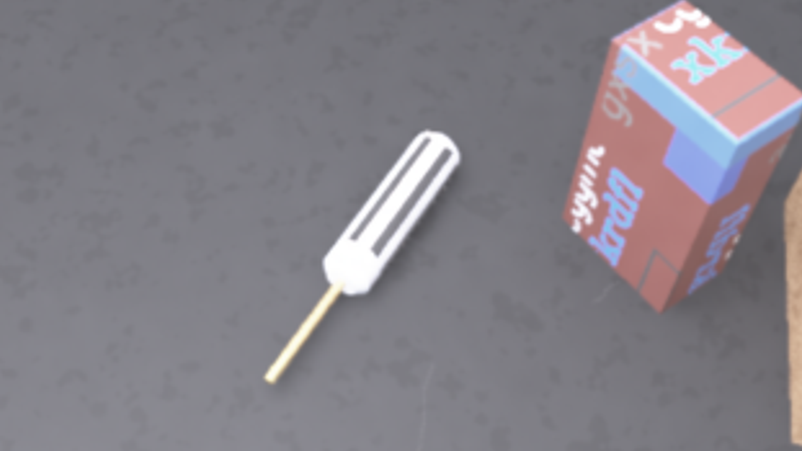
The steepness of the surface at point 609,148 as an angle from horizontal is 90°.
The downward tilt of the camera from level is 55°.
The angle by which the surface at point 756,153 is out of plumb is 0°.
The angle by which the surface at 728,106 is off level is 0°.
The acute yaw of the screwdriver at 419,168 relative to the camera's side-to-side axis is 60°.
